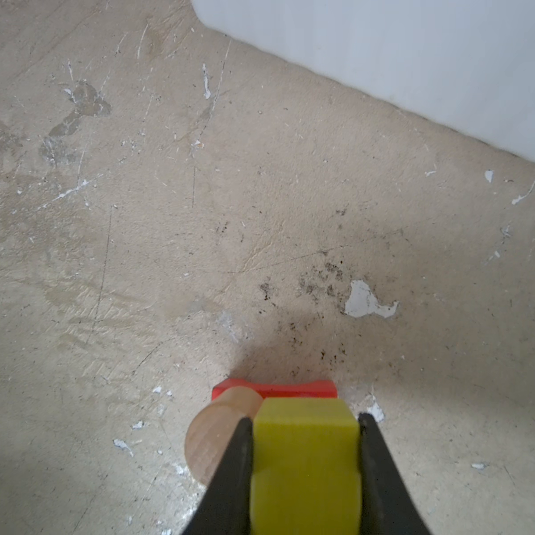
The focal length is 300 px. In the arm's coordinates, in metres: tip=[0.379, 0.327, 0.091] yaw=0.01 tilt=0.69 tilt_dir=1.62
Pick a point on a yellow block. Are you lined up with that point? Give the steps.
Yellow block: pixel (303, 463)
Going straight down, the gripper lands at: (295, 436)
Error right in the picture ≈ 0.003 m
Error up in the picture ≈ -0.002 m
Picture right, in the arm's axes = (cos(yaw), sin(yaw)) = (cos(0.01), sin(0.01)) = (1.000, 0.010)
Picture up, in the arm's axes = (-sin(yaw), cos(yaw)) = (-0.010, 1.000)
Move = error right × picture right + error up × picture up = 0.003 × (1.000, 0.010) + (-0.002) × (-0.010, 1.000) = (0.003, -0.002) m
New position = tip + move = (0.379, 0.327) + (0.003, -0.002) = (0.382, 0.325) m
Length of the move = √(0.003² + (-0.002)²) = 0.004 m
Lined up (within 0.02 m)? 0.004 < 0.02, so yes
